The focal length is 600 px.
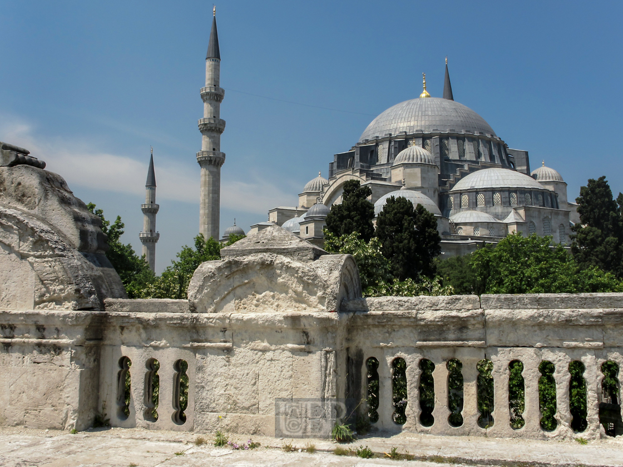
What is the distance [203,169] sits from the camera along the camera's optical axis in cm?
3582

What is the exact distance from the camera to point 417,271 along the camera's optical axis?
24.3 m

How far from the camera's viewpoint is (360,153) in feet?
169

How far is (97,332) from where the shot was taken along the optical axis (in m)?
4.70

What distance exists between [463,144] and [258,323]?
166 feet

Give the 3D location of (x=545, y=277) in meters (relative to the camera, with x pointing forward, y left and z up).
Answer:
(18.81, -7.38, -1.39)

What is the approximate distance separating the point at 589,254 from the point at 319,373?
1085 inches

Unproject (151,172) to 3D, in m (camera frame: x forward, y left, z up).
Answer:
(48.87, 13.09, 5.01)

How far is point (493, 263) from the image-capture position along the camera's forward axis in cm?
2093

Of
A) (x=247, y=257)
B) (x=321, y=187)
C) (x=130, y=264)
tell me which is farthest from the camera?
(x=321, y=187)

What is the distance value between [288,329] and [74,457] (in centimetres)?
158

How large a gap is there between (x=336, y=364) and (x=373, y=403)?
883 millimetres

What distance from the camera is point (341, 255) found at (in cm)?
436

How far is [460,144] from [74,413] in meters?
50.6

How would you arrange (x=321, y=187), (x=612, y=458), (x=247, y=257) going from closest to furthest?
(x=612, y=458) < (x=247, y=257) < (x=321, y=187)

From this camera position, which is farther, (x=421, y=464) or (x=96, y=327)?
(x=96, y=327)

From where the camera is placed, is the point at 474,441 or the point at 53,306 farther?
the point at 53,306

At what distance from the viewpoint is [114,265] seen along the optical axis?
85.5 feet

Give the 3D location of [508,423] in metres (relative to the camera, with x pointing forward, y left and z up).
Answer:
(3.94, -1.30, -1.25)

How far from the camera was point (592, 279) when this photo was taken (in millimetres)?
19783

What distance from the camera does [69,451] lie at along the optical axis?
13.0ft

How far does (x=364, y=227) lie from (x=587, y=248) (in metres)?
11.3
